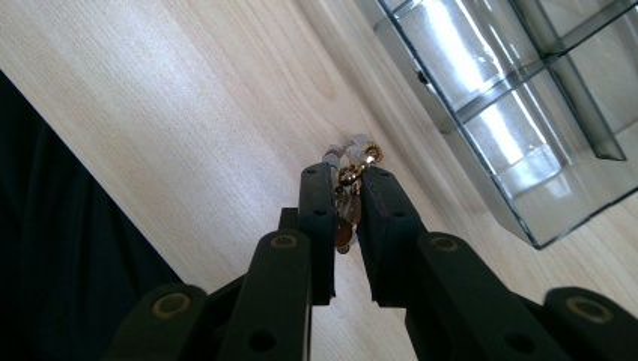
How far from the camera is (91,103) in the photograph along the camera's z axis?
0.175 metres

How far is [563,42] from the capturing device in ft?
0.524

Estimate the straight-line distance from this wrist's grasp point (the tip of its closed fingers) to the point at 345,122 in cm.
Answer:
7.5

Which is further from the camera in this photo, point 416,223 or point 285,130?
point 285,130

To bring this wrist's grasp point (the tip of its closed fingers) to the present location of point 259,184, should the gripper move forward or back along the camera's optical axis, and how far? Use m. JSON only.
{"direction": "forward", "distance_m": 0.070}

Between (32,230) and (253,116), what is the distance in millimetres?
170

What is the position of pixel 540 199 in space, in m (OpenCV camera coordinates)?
(0.126, 0.010, 0.183)

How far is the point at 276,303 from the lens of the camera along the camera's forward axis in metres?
0.056

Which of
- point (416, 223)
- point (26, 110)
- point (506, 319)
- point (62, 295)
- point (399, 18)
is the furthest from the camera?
point (62, 295)

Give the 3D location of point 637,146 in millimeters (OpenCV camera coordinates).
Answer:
(173, -19, 176)

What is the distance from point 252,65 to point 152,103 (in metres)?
0.057

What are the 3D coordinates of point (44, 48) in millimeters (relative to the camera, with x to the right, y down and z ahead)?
(-143, -69, 170)

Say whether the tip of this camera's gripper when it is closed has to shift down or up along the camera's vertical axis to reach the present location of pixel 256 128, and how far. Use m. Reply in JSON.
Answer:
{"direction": "up", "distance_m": 0.037}

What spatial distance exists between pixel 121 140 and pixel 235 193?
6.9cm

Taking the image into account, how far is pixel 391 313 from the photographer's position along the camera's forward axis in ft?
0.653

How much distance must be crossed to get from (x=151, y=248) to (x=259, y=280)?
18.3cm

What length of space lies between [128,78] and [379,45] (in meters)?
0.133

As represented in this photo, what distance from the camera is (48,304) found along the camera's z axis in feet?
0.716

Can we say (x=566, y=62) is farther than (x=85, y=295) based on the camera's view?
No

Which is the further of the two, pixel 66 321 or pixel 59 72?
pixel 66 321

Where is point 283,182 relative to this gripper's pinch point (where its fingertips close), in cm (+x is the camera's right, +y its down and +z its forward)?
(-2.8, -0.7, 7.0)

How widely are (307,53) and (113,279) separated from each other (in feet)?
0.638

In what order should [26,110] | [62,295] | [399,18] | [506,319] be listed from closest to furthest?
[506,319], [399,18], [26,110], [62,295]

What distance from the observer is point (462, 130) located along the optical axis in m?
0.133

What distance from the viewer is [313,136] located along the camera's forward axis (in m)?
0.177

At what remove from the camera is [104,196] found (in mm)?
217

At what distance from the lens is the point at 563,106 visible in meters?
0.171
